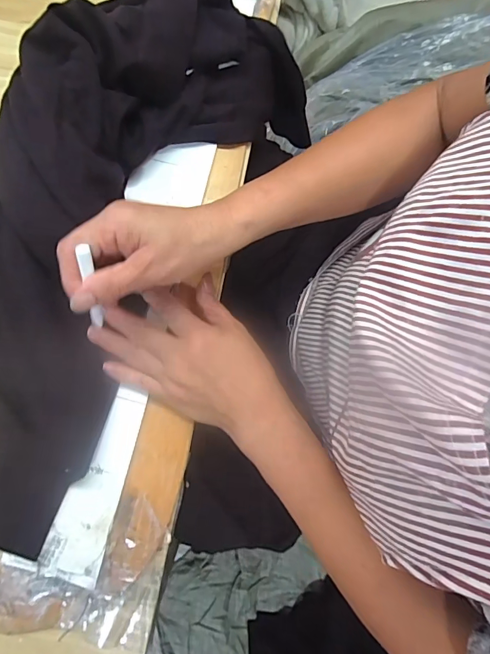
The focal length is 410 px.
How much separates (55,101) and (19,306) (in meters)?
0.173

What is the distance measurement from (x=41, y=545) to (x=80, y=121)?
1.113 ft

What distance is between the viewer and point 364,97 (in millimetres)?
800

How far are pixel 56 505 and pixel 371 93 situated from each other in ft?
2.944

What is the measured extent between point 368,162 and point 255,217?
0.102 meters

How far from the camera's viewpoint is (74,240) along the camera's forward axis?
26.0cm

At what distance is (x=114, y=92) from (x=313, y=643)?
1.087 meters

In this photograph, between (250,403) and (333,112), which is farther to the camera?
(333,112)

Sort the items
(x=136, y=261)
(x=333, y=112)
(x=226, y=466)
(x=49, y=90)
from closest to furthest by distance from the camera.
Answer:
(x=136, y=261) < (x=49, y=90) < (x=226, y=466) < (x=333, y=112)

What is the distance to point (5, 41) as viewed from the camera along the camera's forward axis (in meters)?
0.388

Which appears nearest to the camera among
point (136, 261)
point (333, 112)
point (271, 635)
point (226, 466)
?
point (136, 261)

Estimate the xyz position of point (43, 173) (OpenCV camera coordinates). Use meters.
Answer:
(-0.170, -0.130, 0.310)

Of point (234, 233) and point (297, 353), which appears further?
point (297, 353)

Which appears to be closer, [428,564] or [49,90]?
[428,564]

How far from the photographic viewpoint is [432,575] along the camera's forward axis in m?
0.230

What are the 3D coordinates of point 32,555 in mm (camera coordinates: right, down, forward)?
(-166, 171, 326)

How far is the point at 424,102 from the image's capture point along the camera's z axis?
0.317 metres

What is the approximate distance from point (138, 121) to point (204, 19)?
121mm

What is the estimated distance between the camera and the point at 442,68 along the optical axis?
866mm

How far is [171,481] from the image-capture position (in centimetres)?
35.0

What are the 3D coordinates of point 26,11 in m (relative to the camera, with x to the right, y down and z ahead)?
(-0.248, -0.359, 0.394)

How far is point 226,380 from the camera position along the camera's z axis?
325 mm

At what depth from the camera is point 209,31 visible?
35.6 cm
